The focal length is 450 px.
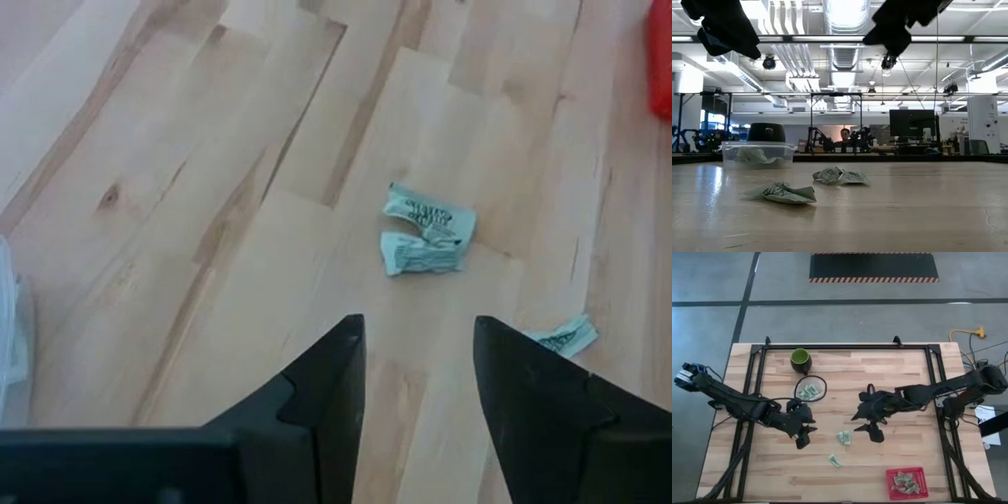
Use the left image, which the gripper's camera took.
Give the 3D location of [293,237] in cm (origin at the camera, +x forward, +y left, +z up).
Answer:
(28.6, 2.6, 0.9)

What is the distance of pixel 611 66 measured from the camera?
36.8cm

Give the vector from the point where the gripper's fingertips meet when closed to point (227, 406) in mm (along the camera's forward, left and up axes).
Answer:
(139, 78, -62)

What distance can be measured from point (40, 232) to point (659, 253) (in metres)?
0.402

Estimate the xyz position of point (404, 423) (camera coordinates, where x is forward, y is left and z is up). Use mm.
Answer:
(250, -38, -96)

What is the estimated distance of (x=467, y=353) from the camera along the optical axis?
10.53 inches

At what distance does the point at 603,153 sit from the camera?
13.11 inches

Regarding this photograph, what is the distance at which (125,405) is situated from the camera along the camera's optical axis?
0.243m

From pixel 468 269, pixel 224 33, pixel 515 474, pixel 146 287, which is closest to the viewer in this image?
pixel 515 474

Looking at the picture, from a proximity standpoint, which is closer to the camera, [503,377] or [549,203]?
[503,377]

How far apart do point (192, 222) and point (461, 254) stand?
0.553 ft

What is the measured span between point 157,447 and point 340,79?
33.1 cm

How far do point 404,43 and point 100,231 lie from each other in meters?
0.256

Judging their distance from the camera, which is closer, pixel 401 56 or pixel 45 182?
pixel 45 182

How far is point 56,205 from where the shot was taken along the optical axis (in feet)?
0.919

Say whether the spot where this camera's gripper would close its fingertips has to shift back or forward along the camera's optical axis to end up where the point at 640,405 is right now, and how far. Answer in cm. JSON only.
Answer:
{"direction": "back", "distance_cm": 4.7}

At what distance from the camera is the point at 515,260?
293 mm

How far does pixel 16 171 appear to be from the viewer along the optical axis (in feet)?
0.939

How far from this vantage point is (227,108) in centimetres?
31.6

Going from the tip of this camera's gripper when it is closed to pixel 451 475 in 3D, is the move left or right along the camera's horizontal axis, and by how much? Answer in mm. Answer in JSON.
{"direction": "right", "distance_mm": 43}

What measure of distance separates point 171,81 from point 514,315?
0.277m

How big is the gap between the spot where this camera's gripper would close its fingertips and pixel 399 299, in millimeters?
170

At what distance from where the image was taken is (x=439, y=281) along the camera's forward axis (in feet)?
0.928

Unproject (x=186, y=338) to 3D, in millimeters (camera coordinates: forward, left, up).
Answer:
(258, 81, -48)

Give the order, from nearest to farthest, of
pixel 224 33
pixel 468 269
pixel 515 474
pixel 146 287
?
pixel 515 474, pixel 146 287, pixel 468 269, pixel 224 33

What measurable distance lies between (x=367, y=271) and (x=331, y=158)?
8.3 centimetres
